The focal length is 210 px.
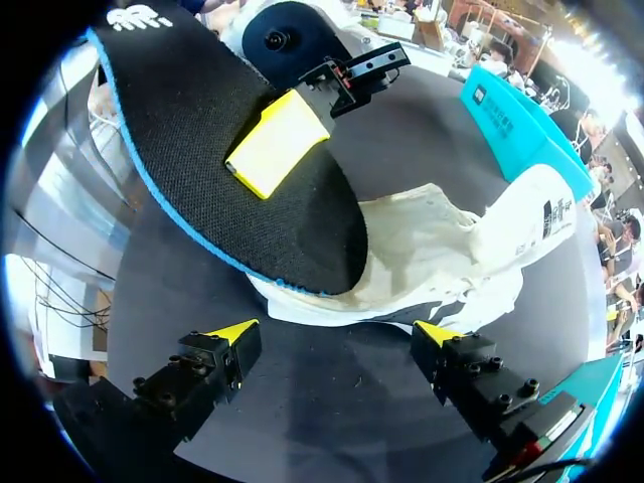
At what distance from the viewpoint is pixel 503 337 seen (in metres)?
0.193

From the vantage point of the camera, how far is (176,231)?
22.0 centimetres

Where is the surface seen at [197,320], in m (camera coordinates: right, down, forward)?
(-0.149, 0.079, 0.183)

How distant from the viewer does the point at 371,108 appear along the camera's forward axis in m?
0.347

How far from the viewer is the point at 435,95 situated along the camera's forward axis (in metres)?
0.422

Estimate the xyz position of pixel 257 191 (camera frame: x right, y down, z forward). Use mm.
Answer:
(-28, -20, 69)

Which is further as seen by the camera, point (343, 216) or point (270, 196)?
point (343, 216)

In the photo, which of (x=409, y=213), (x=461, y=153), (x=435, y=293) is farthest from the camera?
(x=461, y=153)

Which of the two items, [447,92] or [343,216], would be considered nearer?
[343,216]

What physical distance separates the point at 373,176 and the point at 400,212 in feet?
0.496

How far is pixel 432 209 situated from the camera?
12.7 cm

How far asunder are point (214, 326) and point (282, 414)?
0.113 meters

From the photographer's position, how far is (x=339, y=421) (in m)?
0.156

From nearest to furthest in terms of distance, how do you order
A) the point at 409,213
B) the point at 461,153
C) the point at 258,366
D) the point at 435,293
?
the point at 435,293, the point at 409,213, the point at 258,366, the point at 461,153

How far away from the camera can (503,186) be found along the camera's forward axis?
29.8 centimetres

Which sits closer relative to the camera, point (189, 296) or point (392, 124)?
point (189, 296)

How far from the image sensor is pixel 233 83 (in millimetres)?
63

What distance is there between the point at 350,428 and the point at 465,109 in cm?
71.2

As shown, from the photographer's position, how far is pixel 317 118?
0.074 m

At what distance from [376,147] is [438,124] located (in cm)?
19.0

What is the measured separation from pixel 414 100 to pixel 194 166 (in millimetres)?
518

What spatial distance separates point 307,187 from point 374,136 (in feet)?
0.895

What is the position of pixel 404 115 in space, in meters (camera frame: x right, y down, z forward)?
(0.135, -0.265, 0.348)
